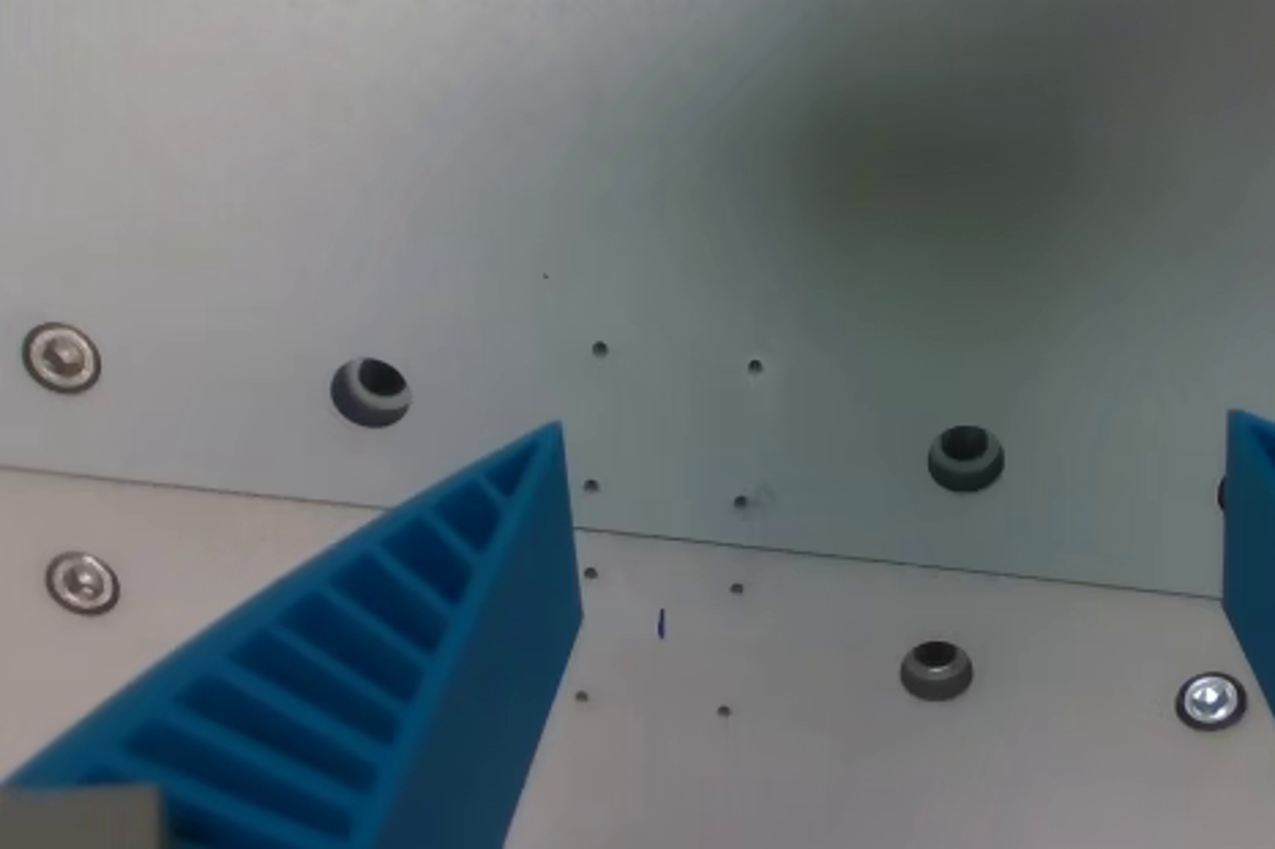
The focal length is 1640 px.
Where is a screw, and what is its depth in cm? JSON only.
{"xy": [1210, 700], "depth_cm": 33.4}
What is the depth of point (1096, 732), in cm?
33.7
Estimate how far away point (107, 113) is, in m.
0.28
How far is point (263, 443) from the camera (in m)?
0.31
